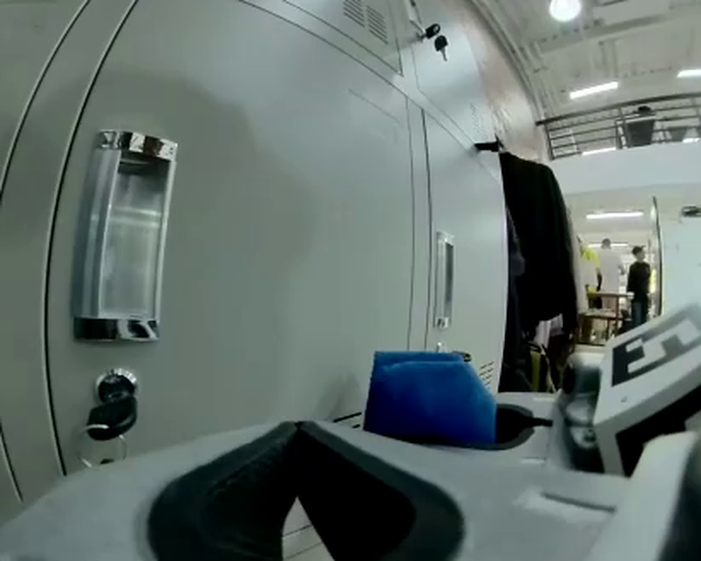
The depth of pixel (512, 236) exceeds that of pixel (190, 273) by 29 in.
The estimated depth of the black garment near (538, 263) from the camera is 39 in.
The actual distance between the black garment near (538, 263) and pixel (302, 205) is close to 45 in.
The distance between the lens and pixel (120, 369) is 3 in.
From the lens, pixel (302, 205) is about 6 in away.
